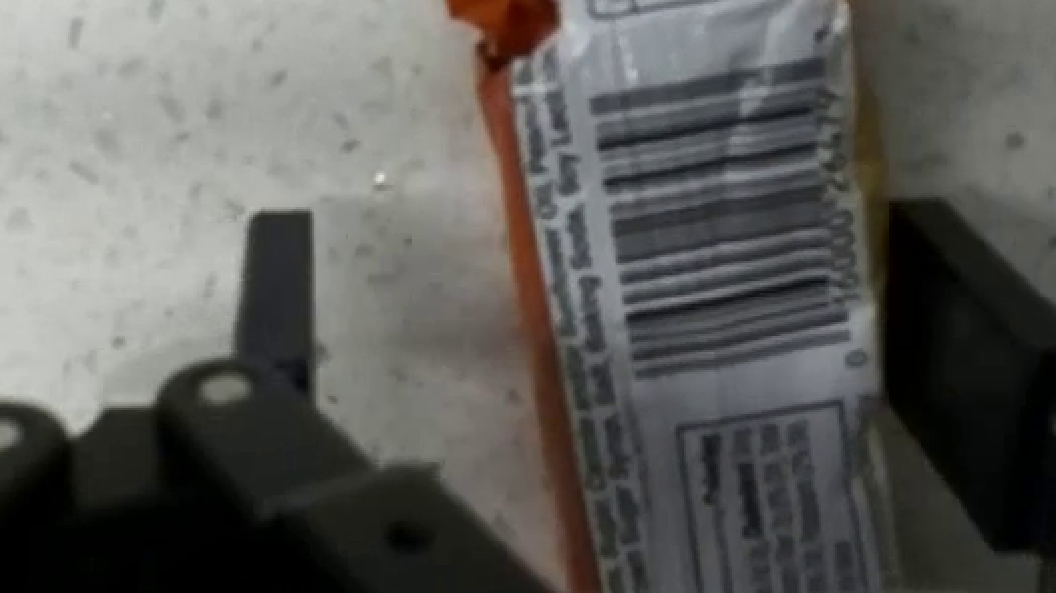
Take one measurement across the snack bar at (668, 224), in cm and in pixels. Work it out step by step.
Physical size: about 3.8 cm
Opposite edges: (510, 231), (875, 217)
Size in pixels = sqrt((875 - 510)^2 + (231 - 217)^2) = 365 px
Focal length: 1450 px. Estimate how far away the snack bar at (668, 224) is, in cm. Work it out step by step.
Distance = focal length * physical size / size in pixels = 1450 * 3.8 / 365 = 15.1 cm
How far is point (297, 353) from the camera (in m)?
0.136
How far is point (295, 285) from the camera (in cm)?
15.1
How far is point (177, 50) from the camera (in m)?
0.179
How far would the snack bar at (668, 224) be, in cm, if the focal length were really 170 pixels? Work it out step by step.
Distance = focal length * physical size / size in pixels = 170 * 3.8 / 365 = 1.8 cm
